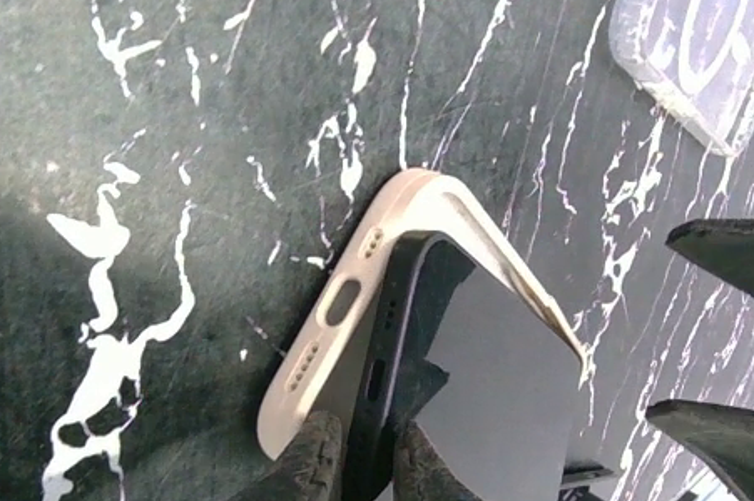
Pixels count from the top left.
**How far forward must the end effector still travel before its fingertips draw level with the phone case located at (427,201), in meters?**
0.047 meters

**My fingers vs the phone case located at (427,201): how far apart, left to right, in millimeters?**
right 14 millimeters

